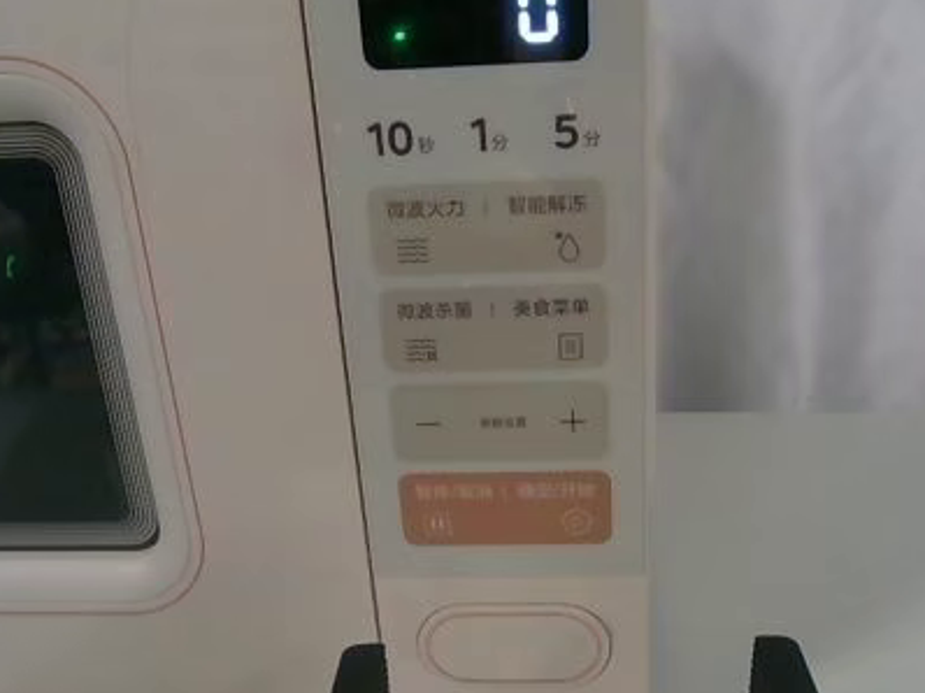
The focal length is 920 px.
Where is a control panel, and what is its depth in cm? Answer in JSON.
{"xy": [517, 645], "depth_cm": 27.3}
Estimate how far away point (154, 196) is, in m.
0.231
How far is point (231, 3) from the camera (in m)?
0.212
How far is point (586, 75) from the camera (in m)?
0.213
